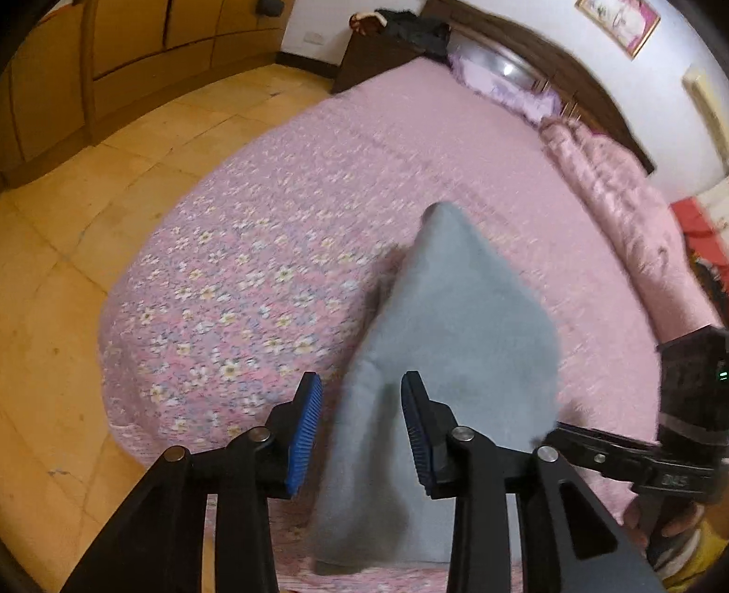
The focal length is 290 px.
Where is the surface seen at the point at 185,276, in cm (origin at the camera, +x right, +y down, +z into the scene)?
(-11.4, -1.4, 15.8)

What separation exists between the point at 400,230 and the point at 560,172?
2.937 feet

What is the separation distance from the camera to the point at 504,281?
19.2cm

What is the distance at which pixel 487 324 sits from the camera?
17.1 centimetres

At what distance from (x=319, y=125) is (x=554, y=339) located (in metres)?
0.35

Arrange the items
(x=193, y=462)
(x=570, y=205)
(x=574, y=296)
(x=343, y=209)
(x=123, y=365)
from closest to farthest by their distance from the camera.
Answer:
(x=193, y=462) < (x=123, y=365) < (x=343, y=209) < (x=574, y=296) < (x=570, y=205)

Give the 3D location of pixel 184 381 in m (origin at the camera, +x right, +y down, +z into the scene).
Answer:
(-0.098, 0.046, 0.130)

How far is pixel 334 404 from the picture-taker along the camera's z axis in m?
0.15

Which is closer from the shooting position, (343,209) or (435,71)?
(343,209)

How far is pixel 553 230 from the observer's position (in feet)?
1.30

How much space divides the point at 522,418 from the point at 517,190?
41.0 cm

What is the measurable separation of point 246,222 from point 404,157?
0.22m

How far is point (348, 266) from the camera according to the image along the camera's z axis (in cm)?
19.7

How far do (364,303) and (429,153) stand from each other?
28.4 cm

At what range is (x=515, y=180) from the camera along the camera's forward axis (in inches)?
17.84

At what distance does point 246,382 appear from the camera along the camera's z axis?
0.14 metres

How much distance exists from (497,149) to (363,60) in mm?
1238

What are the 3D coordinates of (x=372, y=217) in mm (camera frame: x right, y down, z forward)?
(7, -67, 236)

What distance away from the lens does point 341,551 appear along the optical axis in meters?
0.08

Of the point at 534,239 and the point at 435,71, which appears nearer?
the point at 534,239

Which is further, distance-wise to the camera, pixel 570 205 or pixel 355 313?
pixel 570 205

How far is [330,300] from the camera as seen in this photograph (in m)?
0.18

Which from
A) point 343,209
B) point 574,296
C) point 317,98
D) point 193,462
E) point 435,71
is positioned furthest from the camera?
point 317,98
